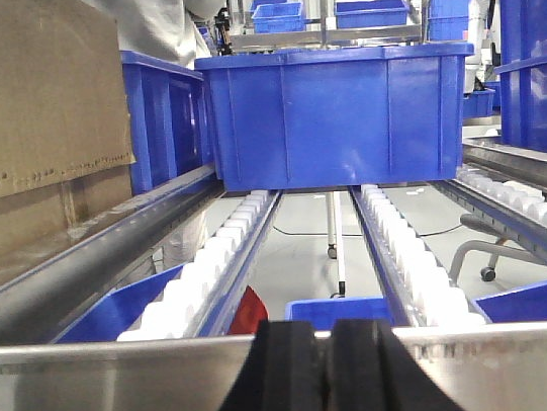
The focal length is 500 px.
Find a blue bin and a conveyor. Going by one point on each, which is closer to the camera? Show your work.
Blue bin: pixel (325, 117), depth ≈ 67.1 cm
Conveyor: pixel (107, 408), depth ≈ 18.5 cm
Compare the depths: 18.5 < 67.1
Closer: conveyor
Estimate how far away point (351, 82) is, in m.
0.659
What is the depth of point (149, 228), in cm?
51.0
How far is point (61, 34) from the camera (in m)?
0.426
